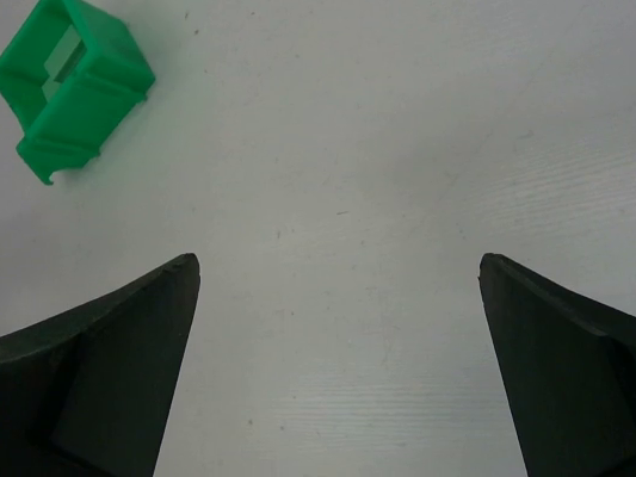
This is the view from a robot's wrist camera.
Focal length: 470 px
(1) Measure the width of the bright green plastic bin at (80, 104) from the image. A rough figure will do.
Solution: about 14cm
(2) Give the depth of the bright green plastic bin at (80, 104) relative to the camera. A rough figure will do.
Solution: about 46cm
